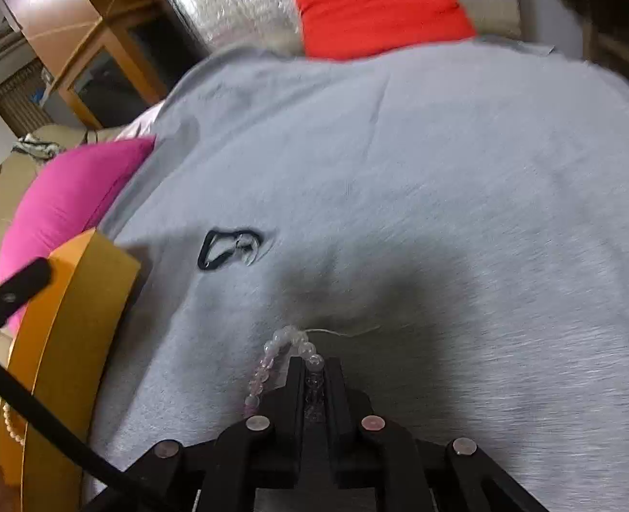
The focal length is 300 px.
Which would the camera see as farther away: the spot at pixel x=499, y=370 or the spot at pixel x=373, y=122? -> the spot at pixel x=373, y=122
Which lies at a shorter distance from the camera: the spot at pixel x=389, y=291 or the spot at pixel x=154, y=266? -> the spot at pixel x=389, y=291
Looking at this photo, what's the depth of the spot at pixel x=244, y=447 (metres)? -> 0.061 m
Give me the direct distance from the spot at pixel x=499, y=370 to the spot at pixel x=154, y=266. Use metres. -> 0.282 m
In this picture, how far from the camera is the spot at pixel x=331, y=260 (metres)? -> 0.168 m
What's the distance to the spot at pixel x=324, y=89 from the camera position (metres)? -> 0.373 m
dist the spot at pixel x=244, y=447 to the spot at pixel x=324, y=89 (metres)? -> 0.423 m
